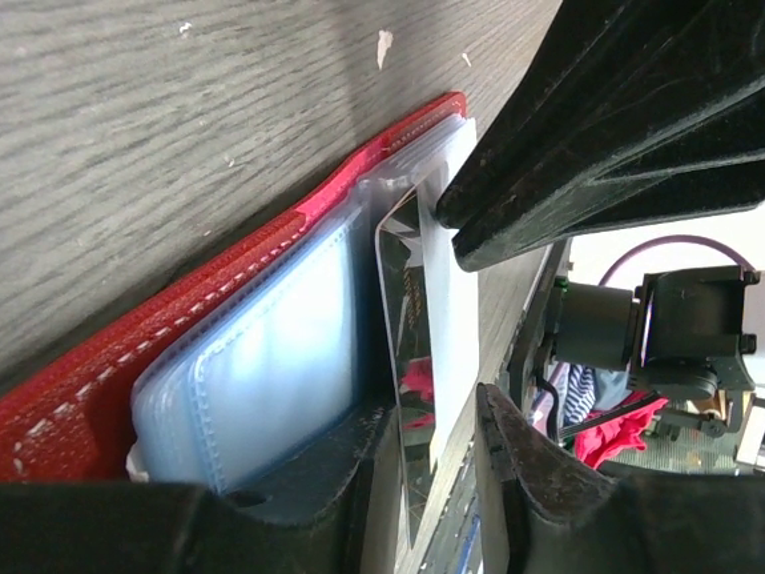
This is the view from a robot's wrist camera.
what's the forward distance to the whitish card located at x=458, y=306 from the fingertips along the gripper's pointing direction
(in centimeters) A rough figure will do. 3 cm
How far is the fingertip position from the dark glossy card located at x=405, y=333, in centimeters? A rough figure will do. 3 cm
